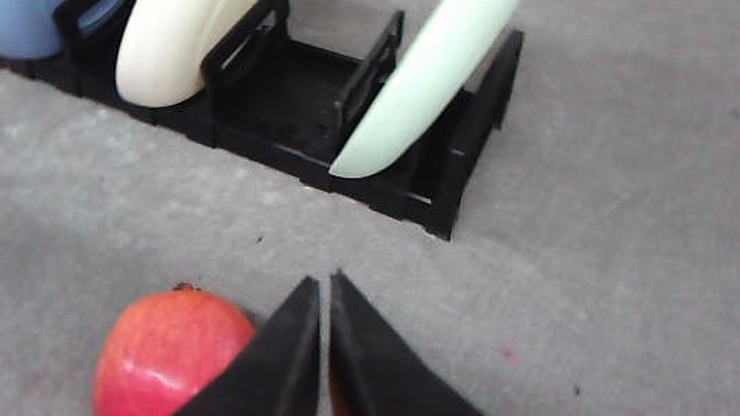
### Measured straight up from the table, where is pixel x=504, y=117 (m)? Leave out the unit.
0.000

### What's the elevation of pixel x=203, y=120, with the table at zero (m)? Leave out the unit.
0.022

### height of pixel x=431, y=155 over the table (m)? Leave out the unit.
0.038

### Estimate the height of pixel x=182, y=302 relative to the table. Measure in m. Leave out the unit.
0.066

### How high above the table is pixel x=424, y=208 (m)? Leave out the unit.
0.016

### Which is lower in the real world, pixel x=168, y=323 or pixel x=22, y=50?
pixel x=22, y=50

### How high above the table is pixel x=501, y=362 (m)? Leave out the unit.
0.000

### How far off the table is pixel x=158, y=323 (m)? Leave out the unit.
0.070

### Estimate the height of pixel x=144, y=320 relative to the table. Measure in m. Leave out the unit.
0.069

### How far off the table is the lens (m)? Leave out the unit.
0.331

